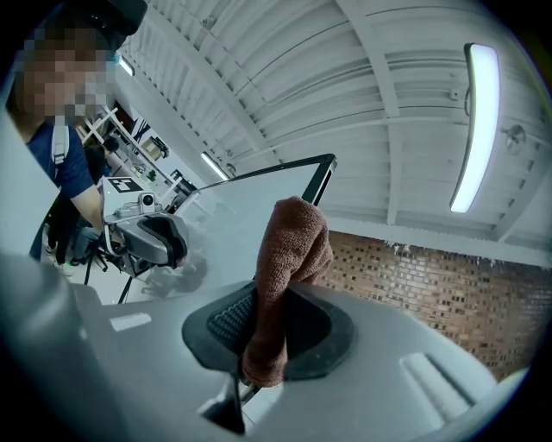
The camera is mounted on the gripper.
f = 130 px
Determine whether the point at [350, 161] is positioned farther from the camera than the point at [384, 167].
Answer:
yes
In this picture, how far from the camera is the point at [376, 145]? Roughly is fine.
Answer:
approximately 0.9 meters
Determine the distance from the point at [364, 266] to the point at [350, 161]. Roughly is fine.
Answer:
approximately 1.2 meters
How far is the point at [376, 145] away from the point at [212, 164]? Roughly is fine.
Answer:
approximately 2.3 meters
How much further from the lens than the point at [386, 186] is the point at [378, 225]? Roughly is fine.
Answer:
approximately 0.3 meters
